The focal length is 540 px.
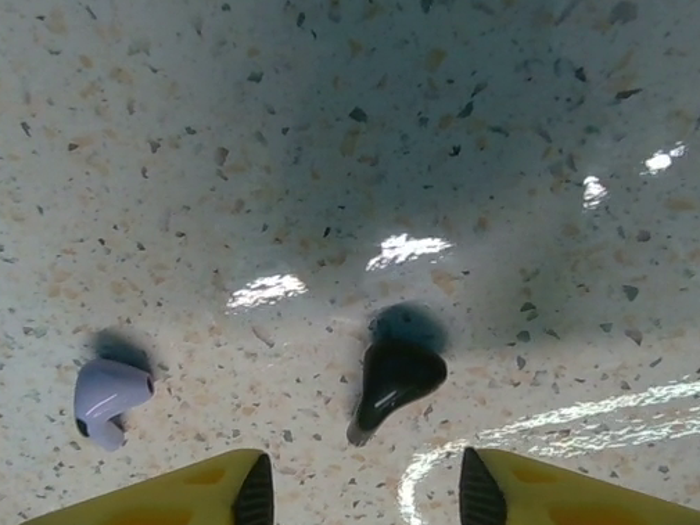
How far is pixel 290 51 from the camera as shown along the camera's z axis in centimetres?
8.6

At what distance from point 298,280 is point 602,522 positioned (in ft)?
0.21

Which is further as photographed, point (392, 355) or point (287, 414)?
point (287, 414)

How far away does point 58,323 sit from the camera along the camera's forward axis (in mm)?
125

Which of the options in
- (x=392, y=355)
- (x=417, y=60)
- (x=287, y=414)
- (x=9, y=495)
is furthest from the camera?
(x=9, y=495)

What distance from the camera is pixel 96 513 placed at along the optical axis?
6.7cm

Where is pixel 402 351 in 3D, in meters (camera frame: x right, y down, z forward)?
(0.010, 0.017, 0.106)

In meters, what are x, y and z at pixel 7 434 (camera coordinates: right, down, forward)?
(-0.095, 0.048, 0.149)

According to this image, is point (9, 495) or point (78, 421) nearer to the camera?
point (78, 421)

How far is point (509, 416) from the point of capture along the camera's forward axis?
116 millimetres

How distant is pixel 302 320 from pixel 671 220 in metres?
0.07

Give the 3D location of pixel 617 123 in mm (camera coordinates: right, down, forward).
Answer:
(41, -21, 83)

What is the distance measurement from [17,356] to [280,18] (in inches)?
4.14

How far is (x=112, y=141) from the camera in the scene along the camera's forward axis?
3.92 inches

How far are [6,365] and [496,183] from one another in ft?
0.41

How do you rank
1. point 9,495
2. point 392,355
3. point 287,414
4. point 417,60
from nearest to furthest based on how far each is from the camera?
point 417,60
point 392,355
point 287,414
point 9,495

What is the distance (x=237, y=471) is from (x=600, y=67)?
80 mm

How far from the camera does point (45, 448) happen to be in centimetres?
15.0

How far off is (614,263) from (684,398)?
0.04 m

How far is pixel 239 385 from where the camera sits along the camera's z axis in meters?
0.12

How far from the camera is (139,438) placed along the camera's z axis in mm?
140

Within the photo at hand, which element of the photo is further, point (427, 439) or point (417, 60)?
point (427, 439)

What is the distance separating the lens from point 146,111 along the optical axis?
0.313ft
